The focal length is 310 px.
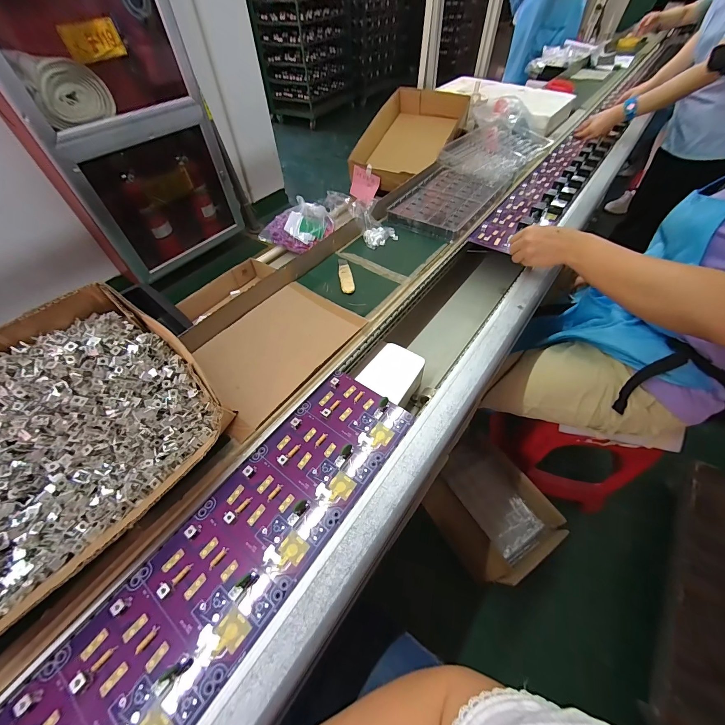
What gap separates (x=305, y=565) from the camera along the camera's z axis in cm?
33.3

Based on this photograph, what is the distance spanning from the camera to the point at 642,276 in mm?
454

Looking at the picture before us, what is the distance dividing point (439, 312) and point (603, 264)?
0.309 metres

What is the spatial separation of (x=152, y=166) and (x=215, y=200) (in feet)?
1.186

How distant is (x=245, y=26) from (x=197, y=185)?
90.3cm

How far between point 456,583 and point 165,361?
47.56 inches

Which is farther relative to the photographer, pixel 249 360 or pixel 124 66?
pixel 124 66

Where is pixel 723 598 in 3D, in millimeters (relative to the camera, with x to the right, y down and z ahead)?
(862, 564, 746)

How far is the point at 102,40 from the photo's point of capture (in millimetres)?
1200

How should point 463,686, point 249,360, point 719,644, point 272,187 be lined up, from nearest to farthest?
point 463,686 < point 249,360 < point 719,644 < point 272,187

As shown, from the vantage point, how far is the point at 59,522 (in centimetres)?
33.8

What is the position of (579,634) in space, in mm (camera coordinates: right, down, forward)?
(605, 757, 869)

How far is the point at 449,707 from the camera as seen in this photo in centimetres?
25.5

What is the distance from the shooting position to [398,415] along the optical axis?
439 mm

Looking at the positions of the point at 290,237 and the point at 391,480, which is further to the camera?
the point at 290,237

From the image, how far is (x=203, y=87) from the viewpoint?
1712 millimetres

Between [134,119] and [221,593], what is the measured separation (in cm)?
194.6

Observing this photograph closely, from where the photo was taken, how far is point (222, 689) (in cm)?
27.7

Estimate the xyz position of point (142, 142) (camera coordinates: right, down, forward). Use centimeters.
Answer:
(-103.0, -103.2, 146.2)

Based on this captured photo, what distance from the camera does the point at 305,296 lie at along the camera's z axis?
0.579 m

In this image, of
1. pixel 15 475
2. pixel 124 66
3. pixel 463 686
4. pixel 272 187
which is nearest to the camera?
pixel 463 686

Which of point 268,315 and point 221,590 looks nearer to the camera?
point 221,590

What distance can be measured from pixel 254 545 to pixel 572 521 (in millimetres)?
1071
